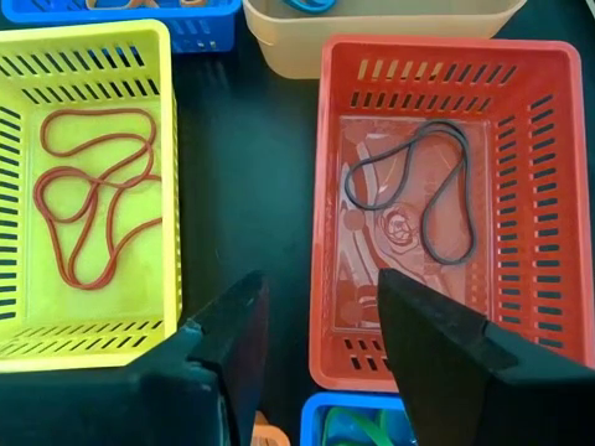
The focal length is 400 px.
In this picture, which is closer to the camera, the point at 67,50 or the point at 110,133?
the point at 67,50

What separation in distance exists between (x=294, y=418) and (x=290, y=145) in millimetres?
149

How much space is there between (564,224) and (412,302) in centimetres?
13.3

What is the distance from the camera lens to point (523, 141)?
20.5cm

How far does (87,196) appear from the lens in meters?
0.224

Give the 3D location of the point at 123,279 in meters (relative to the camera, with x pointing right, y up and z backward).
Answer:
(-0.096, -0.031, -0.217)

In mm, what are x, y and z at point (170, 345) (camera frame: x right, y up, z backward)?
(-21, -20, -66)

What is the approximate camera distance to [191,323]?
0.073 metres

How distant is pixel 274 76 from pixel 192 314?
0.145 meters

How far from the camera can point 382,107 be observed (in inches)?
8.86

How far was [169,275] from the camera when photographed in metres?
0.167

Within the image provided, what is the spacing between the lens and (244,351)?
77mm

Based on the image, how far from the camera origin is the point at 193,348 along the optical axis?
6.5cm

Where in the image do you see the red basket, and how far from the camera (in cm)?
[454,212], 22.6 cm

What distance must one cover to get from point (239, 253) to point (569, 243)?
157 mm

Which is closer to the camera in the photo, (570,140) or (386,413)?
(570,140)

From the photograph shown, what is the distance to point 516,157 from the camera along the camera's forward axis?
0.211m

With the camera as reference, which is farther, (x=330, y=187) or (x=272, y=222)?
(x=272, y=222)
